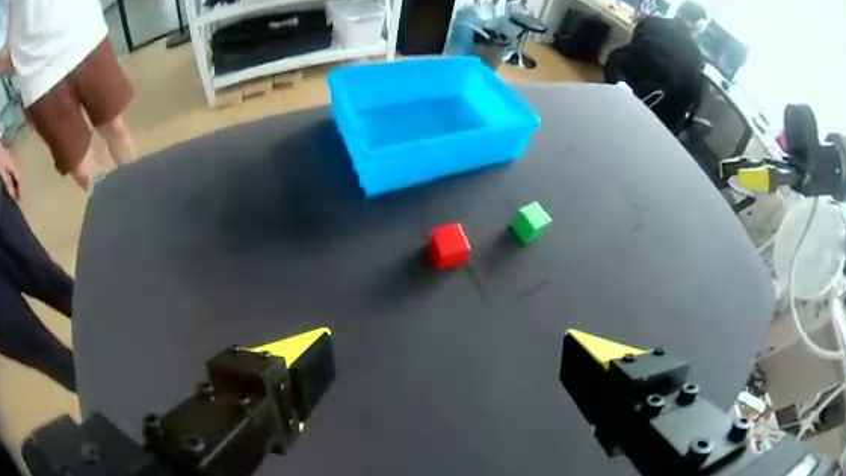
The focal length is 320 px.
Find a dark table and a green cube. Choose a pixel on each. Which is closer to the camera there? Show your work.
Dark table: pixel (404, 455), depth ≈ 20.5 cm
Green cube: pixel (531, 222), depth ≈ 33.1 cm
Depths: 20.5 < 33.1
Closer to the camera: dark table
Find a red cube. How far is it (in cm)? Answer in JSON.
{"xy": [447, 245], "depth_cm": 29.5}
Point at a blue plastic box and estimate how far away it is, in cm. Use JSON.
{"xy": [429, 121], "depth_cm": 43.1}
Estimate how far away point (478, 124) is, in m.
0.449
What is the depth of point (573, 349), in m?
0.086
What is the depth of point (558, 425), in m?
0.238
